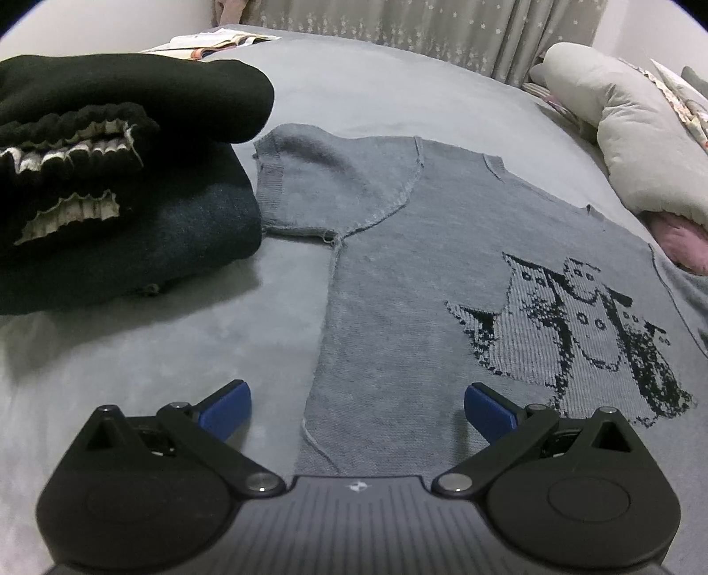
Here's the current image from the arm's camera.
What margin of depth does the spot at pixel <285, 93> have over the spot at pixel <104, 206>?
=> 12.1 inches
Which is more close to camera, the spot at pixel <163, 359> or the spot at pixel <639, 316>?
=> the spot at pixel <163, 359>
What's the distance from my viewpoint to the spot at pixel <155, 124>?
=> 4.3 inches
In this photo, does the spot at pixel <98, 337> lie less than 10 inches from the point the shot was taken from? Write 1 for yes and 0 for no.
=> 1
